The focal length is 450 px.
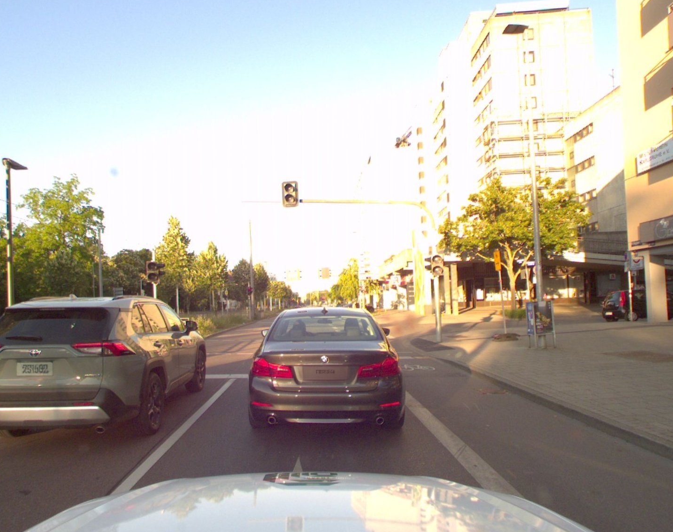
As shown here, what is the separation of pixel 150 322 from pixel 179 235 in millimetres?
21313

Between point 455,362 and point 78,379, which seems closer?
point 78,379

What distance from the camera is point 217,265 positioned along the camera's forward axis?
3412cm

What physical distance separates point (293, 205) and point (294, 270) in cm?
5866

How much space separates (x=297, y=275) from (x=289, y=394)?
70.9 m

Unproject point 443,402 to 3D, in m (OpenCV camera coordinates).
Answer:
(1.58, 2.05, 6.95)

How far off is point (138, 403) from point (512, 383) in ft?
19.9

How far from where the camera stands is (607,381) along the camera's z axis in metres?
7.59

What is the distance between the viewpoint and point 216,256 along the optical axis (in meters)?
34.6

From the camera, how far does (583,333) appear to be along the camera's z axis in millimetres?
15853

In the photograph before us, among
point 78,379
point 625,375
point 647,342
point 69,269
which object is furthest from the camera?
point 69,269

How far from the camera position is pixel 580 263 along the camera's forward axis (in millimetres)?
40166

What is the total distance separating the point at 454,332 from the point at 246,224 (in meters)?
29.8

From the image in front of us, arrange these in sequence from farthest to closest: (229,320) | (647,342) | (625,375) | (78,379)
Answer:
(229,320) > (647,342) > (625,375) > (78,379)

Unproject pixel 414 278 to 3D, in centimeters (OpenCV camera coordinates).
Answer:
(746, 137, 4621)

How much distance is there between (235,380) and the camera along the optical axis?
874 cm

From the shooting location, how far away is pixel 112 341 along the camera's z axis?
4.41 meters

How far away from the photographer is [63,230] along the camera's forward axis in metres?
62.9

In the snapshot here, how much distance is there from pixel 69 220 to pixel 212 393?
6420 cm

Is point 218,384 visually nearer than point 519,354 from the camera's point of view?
Yes

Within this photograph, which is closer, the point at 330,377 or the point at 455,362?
the point at 330,377

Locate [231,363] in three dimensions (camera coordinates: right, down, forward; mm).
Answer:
(-2764, 2479, 11334)

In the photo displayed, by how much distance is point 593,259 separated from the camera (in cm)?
3824
